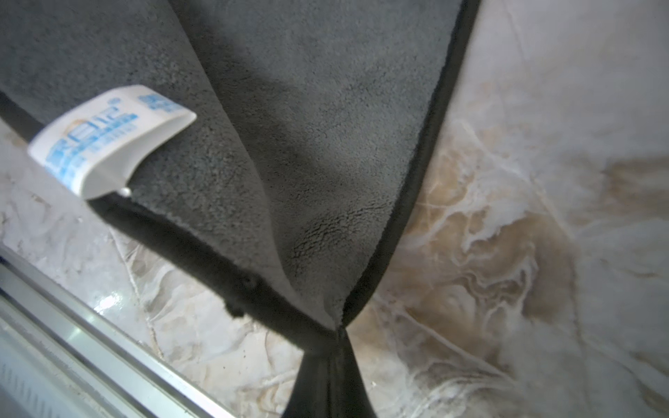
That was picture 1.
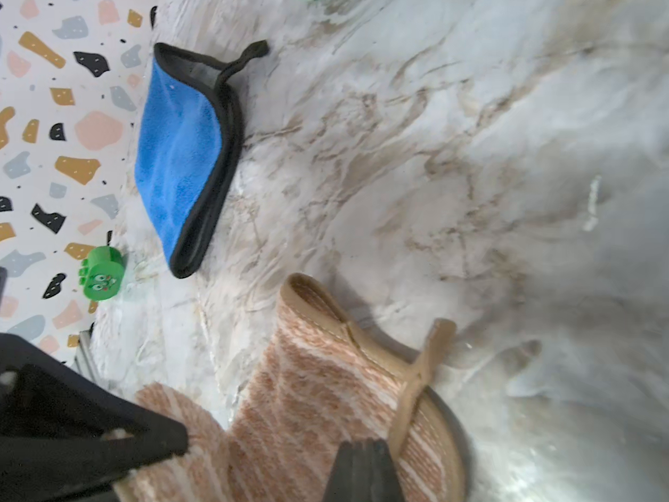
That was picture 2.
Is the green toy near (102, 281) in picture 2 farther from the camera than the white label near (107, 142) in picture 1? yes
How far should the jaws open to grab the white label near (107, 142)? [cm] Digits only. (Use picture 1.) 2.5
